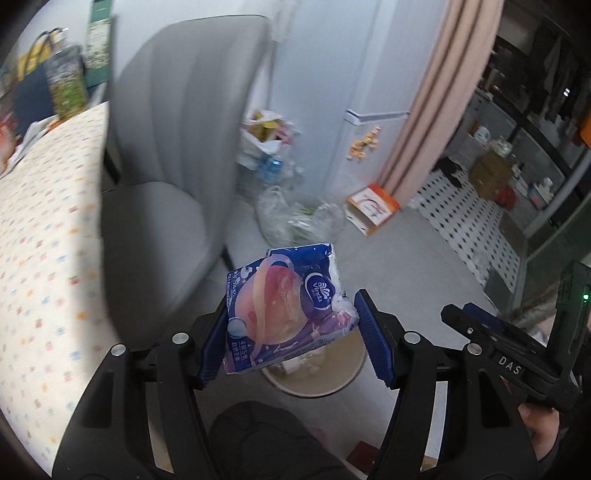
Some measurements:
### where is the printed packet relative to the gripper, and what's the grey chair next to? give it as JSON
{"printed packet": "between the gripper jaws", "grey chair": "next to the table with the spotted cloth"}

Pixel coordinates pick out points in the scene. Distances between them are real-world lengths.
### how far is it pixel (199, 356) to pixel (161, 328)
Answer in a sentence.
The actual distance between pixel (199, 356) and pixel (161, 328) is close to 0.417 m.

### In the actual world, the beige waste bin at (325, 384) is how far from the grey chair at (174, 155)? Answer in a sentence.
The distance separating the beige waste bin at (325, 384) and the grey chair at (174, 155) is roughly 0.674 m.

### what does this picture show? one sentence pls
A black two-jawed gripper holds a blue and pink printed plastic packet above a round bin, in a room with a grey chair, a table and a tall pale fridge-like appliance.

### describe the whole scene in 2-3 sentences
It's an indoor room with a grey floor, a grey chair beside a table with a spotted cloth, and a tall pale appliance near a pinkish curtain. Plastic bags and an orange and white box sit on the floor by the appliance, and a doorway on the right leads to a cluttered area with a dotted floor. In the foreground a black gripper holds a colourful packet over a round bin, with part of a person's hand visible at the lower right.

